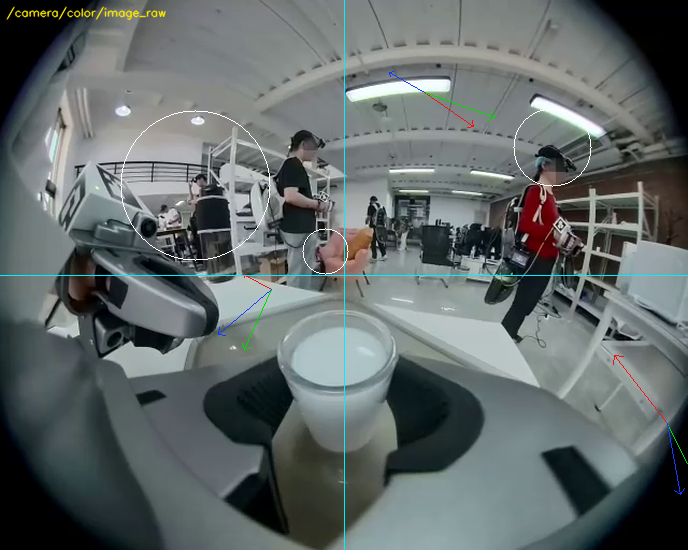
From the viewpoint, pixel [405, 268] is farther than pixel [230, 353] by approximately 3.4 m.
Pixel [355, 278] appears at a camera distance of 2.2 m.
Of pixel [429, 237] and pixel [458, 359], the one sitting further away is pixel [429, 237].
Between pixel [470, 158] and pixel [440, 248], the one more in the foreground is pixel [440, 248].
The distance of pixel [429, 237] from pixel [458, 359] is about 2.8 m.
